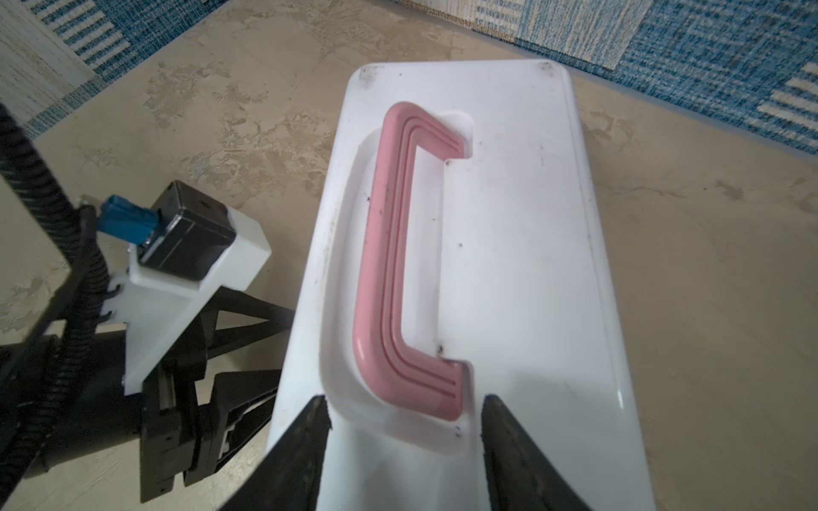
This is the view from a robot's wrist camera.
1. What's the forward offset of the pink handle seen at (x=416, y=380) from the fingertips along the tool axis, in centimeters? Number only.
1.3
